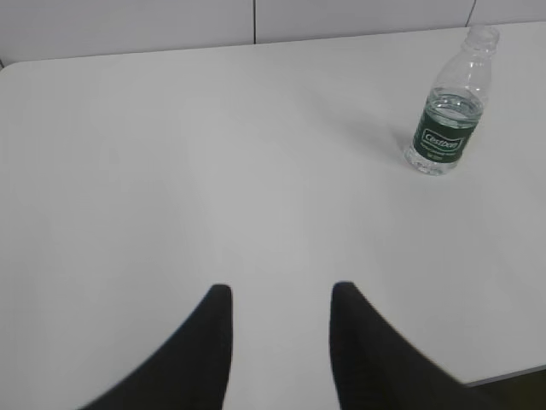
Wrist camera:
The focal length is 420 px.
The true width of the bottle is 2 in.
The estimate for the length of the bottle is 6 in.
